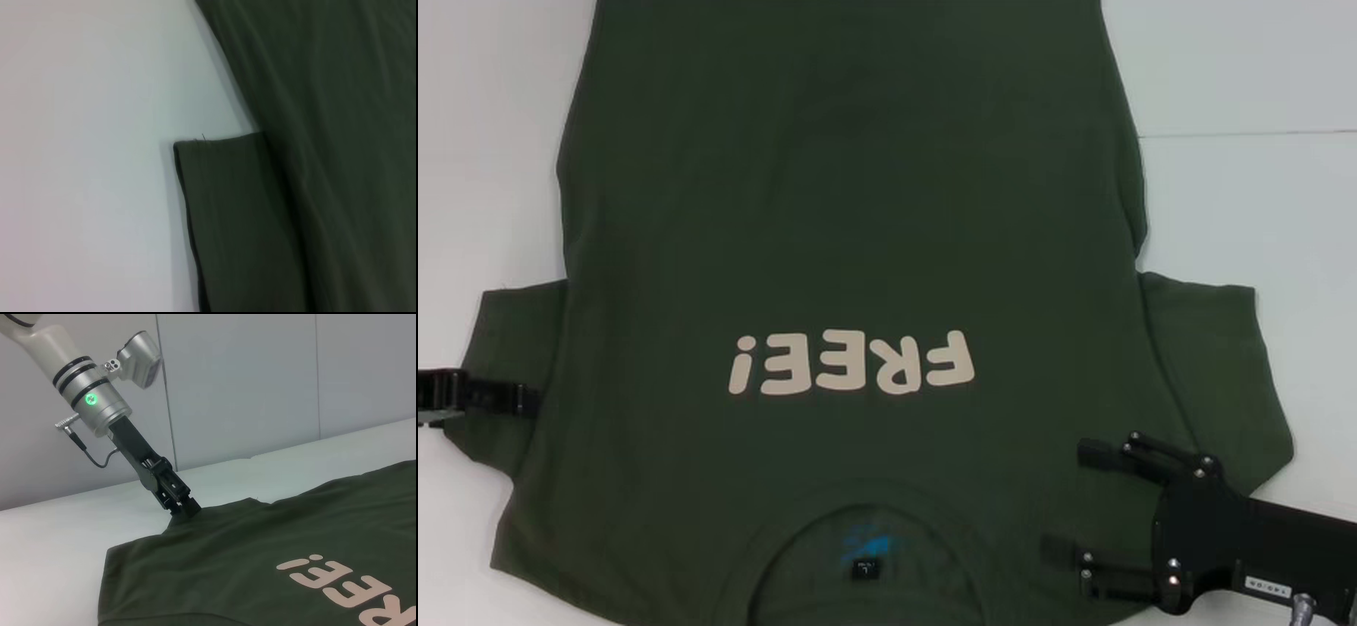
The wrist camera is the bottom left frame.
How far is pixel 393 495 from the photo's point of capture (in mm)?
597

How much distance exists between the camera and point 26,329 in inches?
21.59

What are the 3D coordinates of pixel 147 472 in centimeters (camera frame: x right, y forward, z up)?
(-8.0, 57.2, -0.3)

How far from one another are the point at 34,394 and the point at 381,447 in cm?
68.3

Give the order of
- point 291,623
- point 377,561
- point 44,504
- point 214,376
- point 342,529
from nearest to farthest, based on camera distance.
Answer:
point 291,623, point 377,561, point 342,529, point 44,504, point 214,376

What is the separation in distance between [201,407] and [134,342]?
339 millimetres

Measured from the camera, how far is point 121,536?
22.56 inches

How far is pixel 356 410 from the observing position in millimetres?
1099

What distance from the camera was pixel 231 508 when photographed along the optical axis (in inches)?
24.05

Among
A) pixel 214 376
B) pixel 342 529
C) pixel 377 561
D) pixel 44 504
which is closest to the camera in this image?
pixel 377 561

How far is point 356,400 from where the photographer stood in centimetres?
109.3

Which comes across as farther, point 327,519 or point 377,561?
point 327,519

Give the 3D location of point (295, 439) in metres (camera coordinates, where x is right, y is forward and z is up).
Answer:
(0.208, 1.035, 0.074)

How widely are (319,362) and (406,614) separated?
2.606ft

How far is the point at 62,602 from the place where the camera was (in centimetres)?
42.3

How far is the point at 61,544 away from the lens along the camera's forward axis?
22.47 inches

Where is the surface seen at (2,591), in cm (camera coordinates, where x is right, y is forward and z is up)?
(-21.4, 45.8, -12.7)

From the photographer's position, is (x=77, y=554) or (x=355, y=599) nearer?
(x=355, y=599)

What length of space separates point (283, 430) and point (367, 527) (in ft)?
1.78

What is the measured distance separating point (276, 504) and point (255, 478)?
0.601ft

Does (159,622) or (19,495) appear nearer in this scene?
(159,622)

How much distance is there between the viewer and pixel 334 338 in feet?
3.39

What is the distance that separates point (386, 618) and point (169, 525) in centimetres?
31.5
